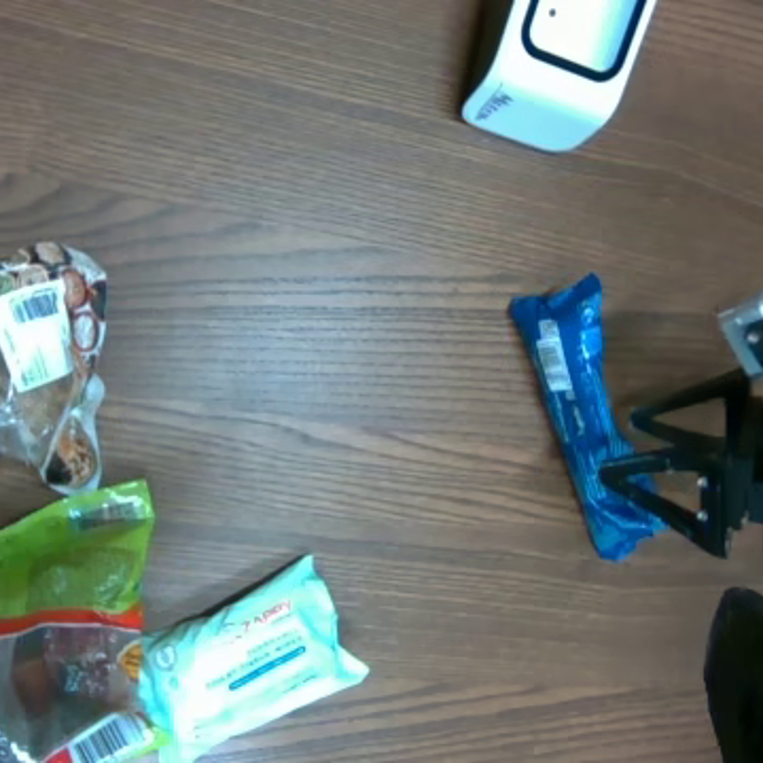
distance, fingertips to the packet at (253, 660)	0.337 m
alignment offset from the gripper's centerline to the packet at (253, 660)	left: 0.047 m, down: 0.251 m
